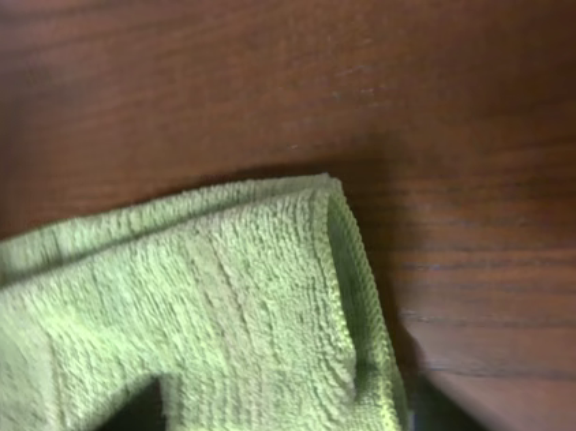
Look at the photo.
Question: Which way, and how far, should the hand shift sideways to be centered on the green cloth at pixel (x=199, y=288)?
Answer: 3.3 cm to the left.

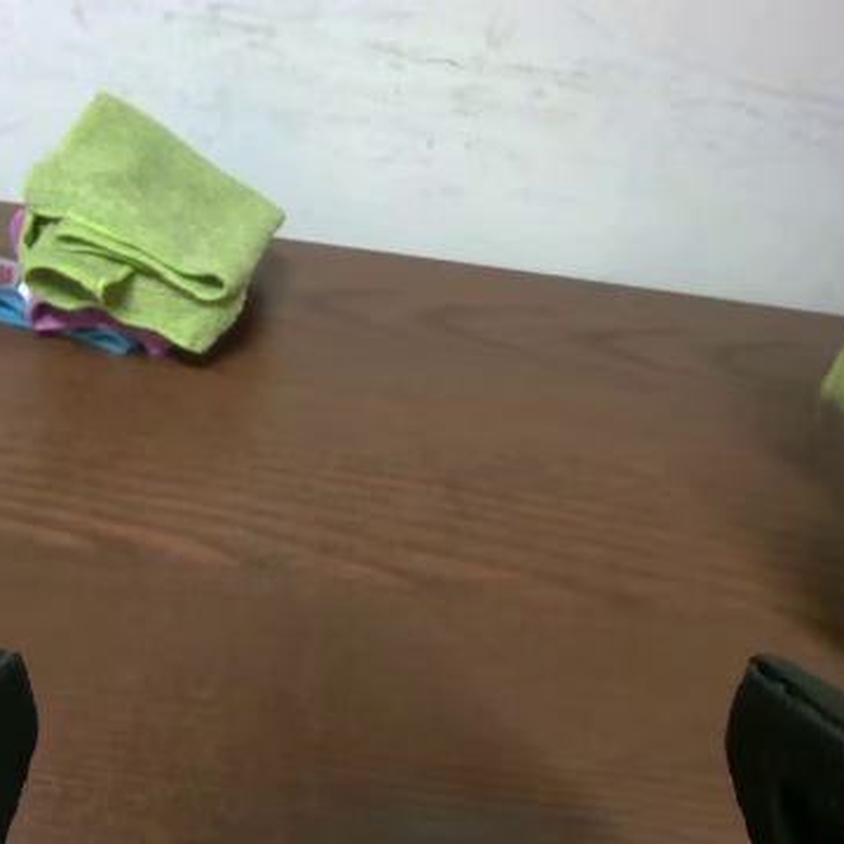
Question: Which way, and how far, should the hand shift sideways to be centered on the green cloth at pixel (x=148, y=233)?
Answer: 12.1 cm to the left.

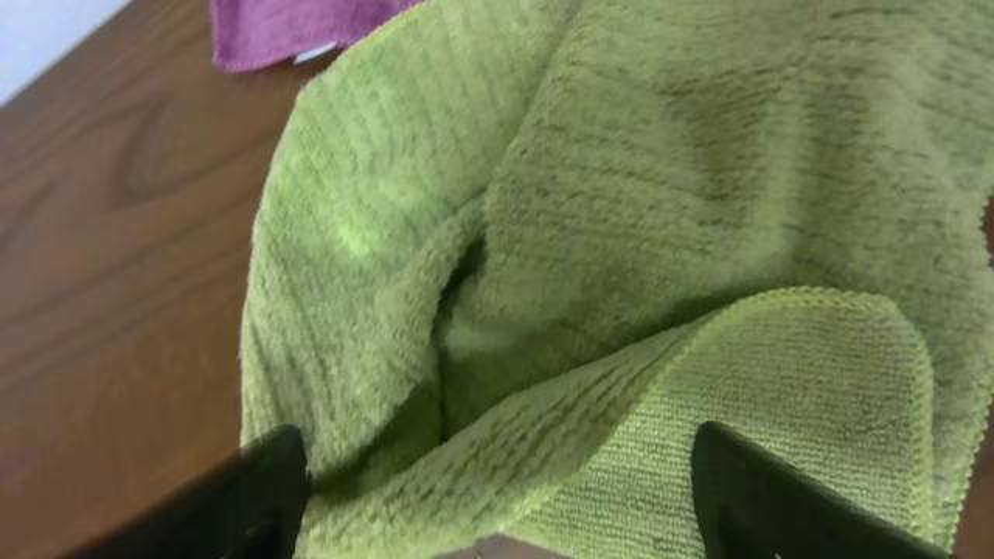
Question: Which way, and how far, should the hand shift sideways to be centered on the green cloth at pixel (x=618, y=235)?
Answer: 3.1 cm to the right.

